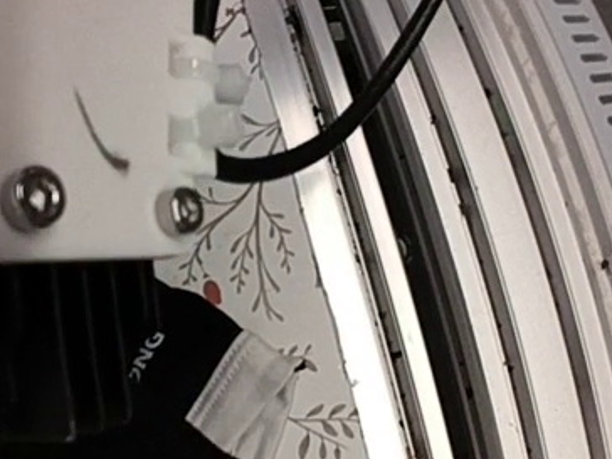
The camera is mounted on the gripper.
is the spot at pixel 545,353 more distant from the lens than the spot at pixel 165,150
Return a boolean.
true
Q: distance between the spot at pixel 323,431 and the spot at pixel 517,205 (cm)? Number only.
11
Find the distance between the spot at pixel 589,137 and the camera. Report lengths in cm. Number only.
23
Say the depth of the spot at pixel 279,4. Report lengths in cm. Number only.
22
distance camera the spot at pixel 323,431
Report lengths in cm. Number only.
18
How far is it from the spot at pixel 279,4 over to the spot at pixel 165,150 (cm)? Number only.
16
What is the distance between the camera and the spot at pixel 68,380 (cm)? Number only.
6
